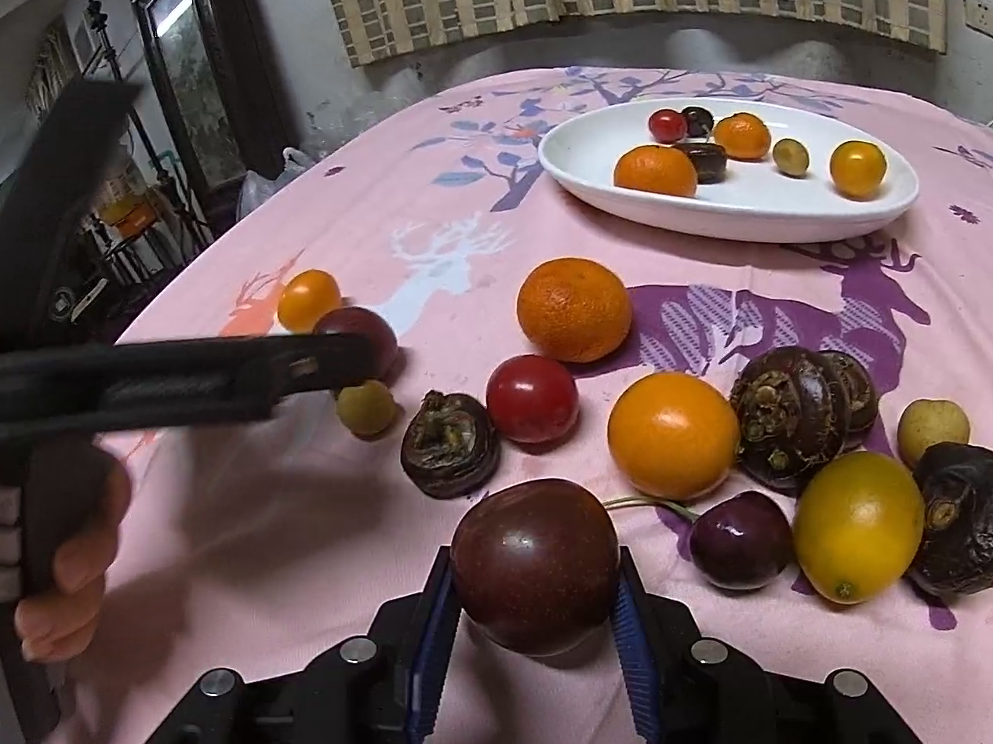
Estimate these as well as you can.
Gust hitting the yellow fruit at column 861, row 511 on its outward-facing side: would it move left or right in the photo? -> Left
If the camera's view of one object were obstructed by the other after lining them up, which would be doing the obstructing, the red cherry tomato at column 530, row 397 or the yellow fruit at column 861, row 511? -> The yellow fruit
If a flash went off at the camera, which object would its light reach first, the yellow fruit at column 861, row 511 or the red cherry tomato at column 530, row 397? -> The yellow fruit
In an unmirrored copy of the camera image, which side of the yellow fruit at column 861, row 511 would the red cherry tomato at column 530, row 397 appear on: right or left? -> Left
